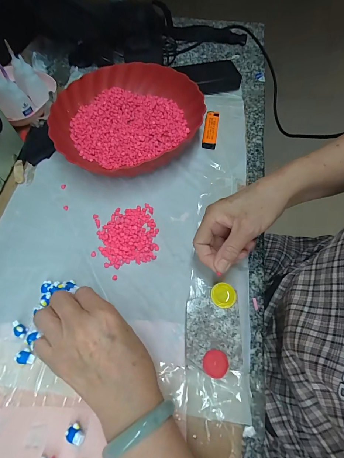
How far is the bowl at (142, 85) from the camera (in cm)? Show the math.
Opposite edges: (48, 119), (203, 119)
Real size ≈ 26.0 cm
Size in pixels = 203 − 48 = 155 px
Focal length ≈ 250 px
Depth = focal length × real size / size in pixels = 250 × 26.0 / 155 = 41.9 cm
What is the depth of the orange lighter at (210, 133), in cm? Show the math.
Opposite edges: (213, 111), (208, 149)
Real size ≈ 6.6 cm
Size in pixels = √((213 − 208)² + (149 − 111)²) = 38 px
Depth = focal length × real size / size in pixels = 250 × 6.6 / 38 = 43.4 cm
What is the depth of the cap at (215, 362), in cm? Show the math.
Opposite edges: (215, 349), (215, 379)
Real size ≈ 3.1 cm
Size in pixels = 379 − 349 = 30 px
Depth = focal length × real size / size in pixels = 250 × 3.1 / 30 = 25.8 cm
